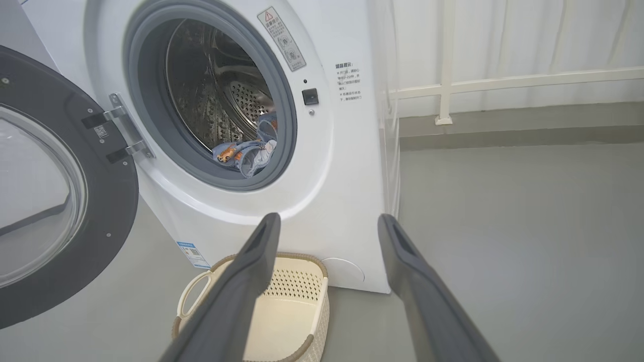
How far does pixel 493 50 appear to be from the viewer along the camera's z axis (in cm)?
100.1

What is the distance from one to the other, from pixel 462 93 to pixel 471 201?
2.134 ft

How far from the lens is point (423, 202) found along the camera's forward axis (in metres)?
0.84

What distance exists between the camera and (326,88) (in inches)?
13.76

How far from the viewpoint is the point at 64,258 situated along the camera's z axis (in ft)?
1.44

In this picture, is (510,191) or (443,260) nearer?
(443,260)

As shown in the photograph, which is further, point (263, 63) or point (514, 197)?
point (514, 197)

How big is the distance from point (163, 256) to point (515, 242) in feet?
3.66

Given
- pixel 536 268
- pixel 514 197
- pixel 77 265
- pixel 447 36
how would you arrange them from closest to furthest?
pixel 77 265
pixel 536 268
pixel 514 197
pixel 447 36

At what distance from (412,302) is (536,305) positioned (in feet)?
2.06

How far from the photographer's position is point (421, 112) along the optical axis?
1.24 meters

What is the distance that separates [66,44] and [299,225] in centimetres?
53.4

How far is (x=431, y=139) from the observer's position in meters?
1.10

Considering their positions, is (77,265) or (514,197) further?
(514,197)

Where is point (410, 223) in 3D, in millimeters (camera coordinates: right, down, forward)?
(284, 75, 774)

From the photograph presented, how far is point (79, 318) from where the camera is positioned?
717 mm

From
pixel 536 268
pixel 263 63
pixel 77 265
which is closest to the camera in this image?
pixel 263 63

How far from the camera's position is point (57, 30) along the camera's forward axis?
1.325 ft

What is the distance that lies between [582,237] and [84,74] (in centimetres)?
116.8

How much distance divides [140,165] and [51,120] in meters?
0.17

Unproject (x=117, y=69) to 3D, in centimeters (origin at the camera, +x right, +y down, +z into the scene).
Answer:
(-36.7, -23.6, 43.7)

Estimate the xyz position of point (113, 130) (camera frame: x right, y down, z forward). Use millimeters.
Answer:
(-406, -135, 478)

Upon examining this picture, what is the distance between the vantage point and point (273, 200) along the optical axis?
0.52m
